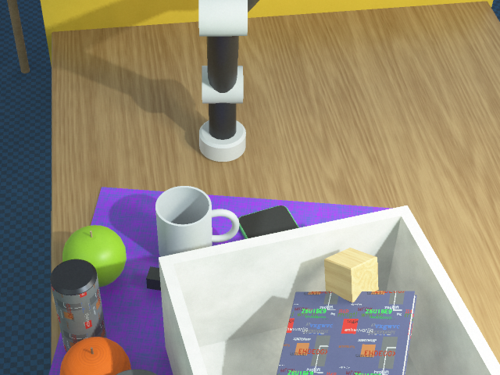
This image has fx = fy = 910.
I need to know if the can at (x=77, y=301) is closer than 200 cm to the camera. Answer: yep
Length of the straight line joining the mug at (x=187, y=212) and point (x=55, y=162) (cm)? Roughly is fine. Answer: 25
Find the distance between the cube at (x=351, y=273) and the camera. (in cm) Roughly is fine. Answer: 101
